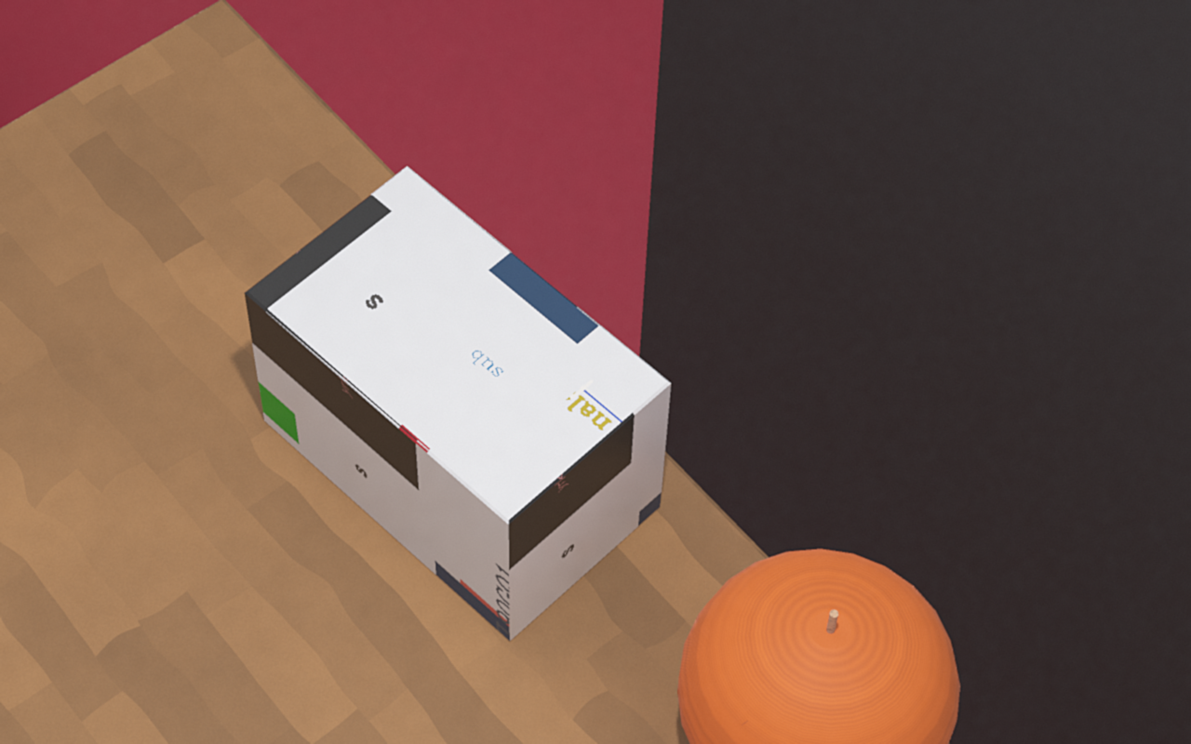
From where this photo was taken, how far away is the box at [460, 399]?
about 79.2 centimeters

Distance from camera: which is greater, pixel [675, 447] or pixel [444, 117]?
pixel [444, 117]

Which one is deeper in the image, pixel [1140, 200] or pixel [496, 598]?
pixel [1140, 200]

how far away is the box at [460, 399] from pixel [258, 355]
about 8.3 centimeters

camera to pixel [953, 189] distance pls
about 110.5 centimeters

